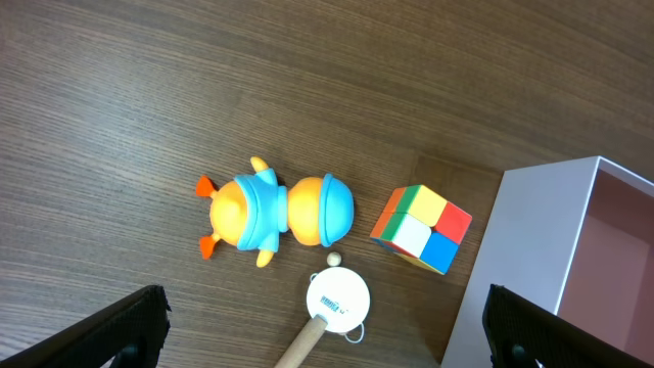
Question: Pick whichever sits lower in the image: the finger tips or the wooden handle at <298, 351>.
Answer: The wooden handle at <298, 351>

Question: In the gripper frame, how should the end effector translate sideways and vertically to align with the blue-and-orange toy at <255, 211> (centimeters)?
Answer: 4.7 cm left; 4.1 cm down

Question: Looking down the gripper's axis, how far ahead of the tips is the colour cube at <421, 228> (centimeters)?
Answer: Roughly 13.3 cm

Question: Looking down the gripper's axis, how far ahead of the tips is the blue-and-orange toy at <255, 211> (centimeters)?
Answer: Roughly 12.1 cm

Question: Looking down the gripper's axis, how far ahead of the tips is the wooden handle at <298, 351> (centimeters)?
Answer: Roughly 10.0 cm

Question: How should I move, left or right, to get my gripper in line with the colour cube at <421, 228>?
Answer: Right

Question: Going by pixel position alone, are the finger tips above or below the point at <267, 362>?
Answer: Above

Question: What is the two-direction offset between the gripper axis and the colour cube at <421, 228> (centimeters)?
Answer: 6.9 cm right; 6.4 cm down

